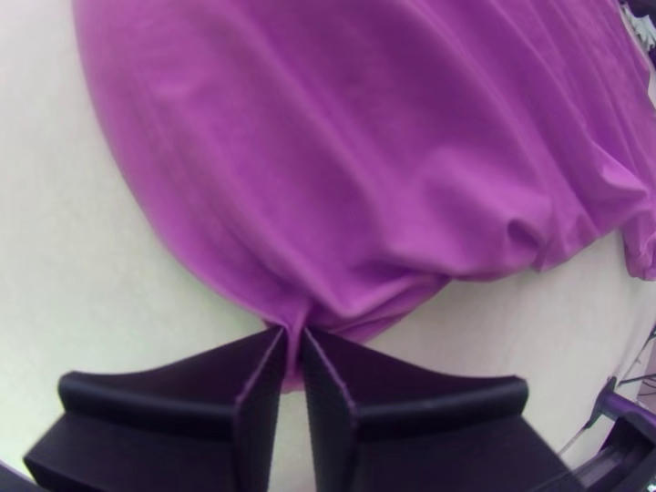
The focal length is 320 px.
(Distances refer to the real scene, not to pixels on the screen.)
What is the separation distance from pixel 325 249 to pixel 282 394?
0.06 m

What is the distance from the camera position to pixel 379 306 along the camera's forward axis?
4.63 inches

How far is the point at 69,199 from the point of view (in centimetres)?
9.0

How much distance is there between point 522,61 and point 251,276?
0.598ft

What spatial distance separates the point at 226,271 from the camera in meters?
0.10

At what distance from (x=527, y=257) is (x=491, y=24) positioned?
0.13 metres

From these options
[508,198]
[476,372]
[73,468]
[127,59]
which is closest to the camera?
[73,468]

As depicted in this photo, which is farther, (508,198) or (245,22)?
(508,198)

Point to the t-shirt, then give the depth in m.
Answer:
[351,182], 0.113 m

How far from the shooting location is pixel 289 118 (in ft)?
0.35

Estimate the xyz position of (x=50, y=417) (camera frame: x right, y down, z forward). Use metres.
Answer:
(-0.135, 0.087, 0.092)

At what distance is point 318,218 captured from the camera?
11.4 cm

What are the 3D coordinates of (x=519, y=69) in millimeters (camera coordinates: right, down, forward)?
(111, -98, 132)

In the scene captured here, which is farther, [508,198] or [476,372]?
[476,372]

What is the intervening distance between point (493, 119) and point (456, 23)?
5.8cm

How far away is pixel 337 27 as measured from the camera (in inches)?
4.26

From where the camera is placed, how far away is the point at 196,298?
10.8cm

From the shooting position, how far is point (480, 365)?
0.15 metres
